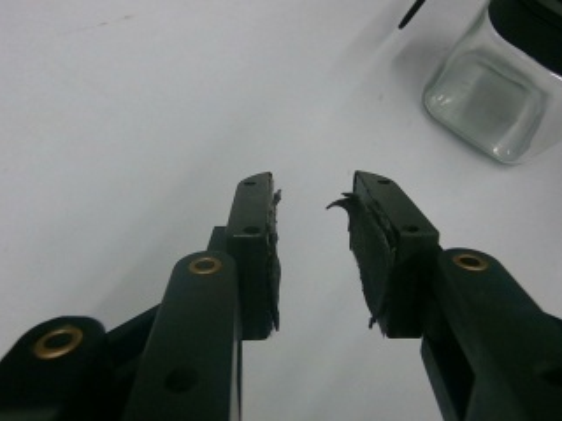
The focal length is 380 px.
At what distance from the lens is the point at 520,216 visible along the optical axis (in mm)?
209

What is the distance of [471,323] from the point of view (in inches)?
2.37

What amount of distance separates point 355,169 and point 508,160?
0.088 m

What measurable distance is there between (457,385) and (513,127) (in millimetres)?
168

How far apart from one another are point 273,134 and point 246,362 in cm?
11.6

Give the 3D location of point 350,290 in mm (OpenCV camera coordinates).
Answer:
(34, 39, 185)

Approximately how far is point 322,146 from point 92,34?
0.145 m

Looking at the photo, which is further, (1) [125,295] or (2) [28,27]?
(2) [28,27]

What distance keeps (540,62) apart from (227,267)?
0.530ft

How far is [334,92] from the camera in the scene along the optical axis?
22.2 cm

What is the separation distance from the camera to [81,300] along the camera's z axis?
6.70 inches

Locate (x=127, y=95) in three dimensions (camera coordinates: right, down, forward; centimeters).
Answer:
(-8.3, -6.2, 20.6)

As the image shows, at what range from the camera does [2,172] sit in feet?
0.606

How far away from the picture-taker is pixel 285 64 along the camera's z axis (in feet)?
0.735

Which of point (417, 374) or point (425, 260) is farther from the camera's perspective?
point (417, 374)

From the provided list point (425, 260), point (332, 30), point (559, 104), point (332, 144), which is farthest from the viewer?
point (332, 30)

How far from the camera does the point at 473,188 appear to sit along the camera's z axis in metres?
0.212

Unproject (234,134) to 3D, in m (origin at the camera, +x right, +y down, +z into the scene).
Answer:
(-0.025, -0.041, 0.206)

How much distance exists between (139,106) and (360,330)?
0.162 meters

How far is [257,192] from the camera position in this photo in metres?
0.103

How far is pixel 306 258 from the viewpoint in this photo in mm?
188

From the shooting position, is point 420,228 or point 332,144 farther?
point 332,144

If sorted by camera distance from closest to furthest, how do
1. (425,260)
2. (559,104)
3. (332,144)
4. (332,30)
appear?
(425,260) → (559,104) → (332,144) → (332,30)
